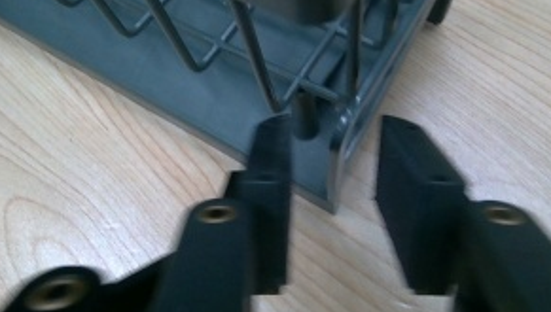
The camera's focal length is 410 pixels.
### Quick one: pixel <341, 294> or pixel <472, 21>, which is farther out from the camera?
pixel <472, 21>

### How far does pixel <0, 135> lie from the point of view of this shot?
176 millimeters

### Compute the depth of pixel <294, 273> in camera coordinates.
138 millimeters

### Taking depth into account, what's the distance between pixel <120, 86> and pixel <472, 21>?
146 millimeters

